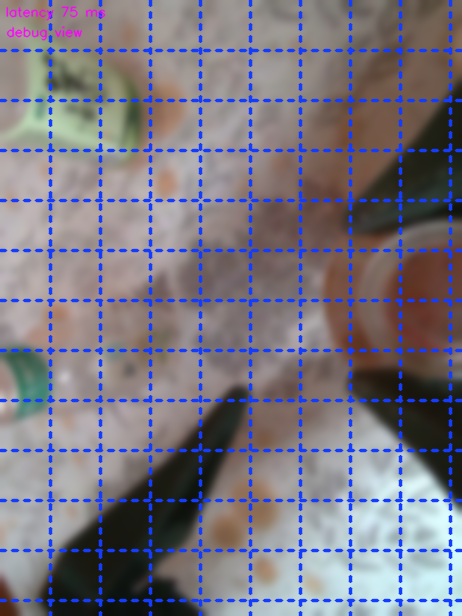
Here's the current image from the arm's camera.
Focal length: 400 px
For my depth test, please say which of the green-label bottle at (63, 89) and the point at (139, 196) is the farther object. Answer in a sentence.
That would be the point at (139, 196).
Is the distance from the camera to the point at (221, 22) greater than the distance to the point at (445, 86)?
yep
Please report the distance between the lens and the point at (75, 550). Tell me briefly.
121 mm from the camera.
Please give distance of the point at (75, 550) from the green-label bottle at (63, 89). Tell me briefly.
Roughly 220 mm.
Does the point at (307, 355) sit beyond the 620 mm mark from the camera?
nope
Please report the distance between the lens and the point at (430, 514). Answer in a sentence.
It's 244 mm away.
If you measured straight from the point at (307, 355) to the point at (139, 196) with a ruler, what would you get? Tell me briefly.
Somewhere around 181 mm.
